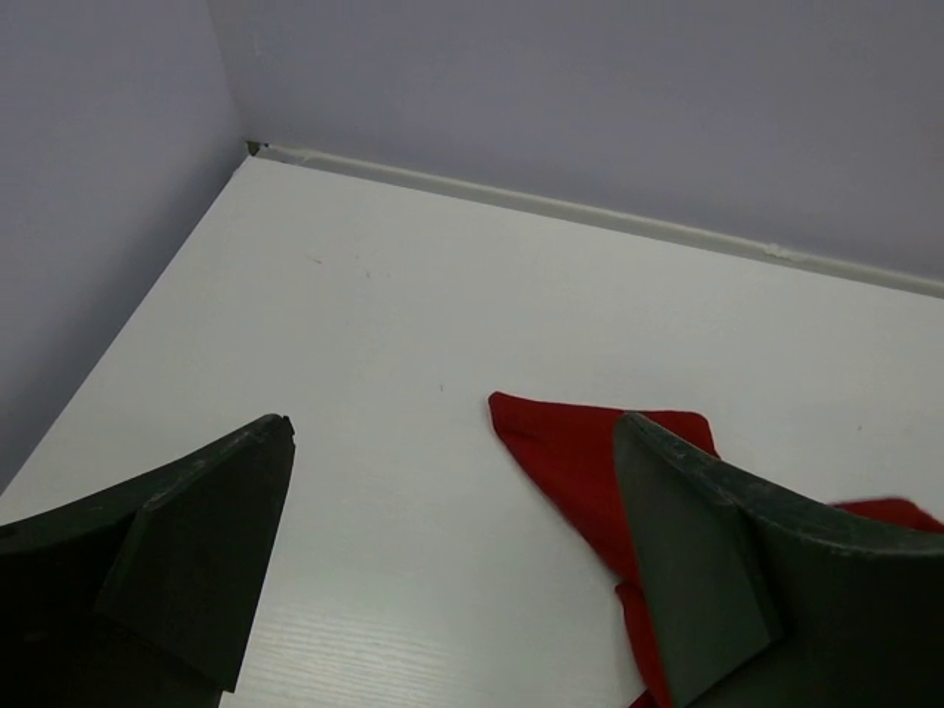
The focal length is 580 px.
Advance the TCP 7 cm along its approach direction: would it remain short of the red cloth seen at x=558, y=441? Write 1 for yes and 0 for no. -> 1
How far must I translate sideways so my jaws align with the red cloth seen at x=558, y=441 in centimeters? Answer in a sentence. -> My estimate is 7.2 cm right.
